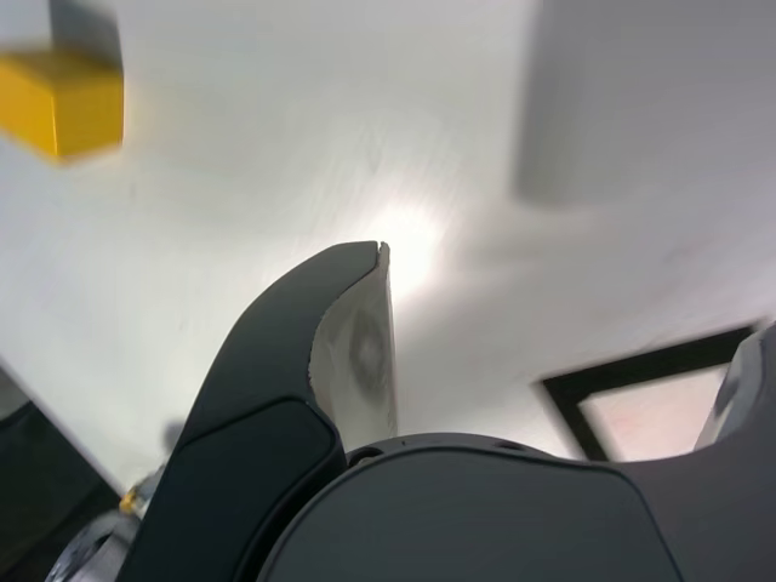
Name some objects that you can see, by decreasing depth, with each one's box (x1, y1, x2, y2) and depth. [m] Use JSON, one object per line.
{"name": "black square frame", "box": [541, 325, 759, 461], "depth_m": 0.236}
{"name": "yellow block", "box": [0, 48, 124, 160], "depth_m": 0.217}

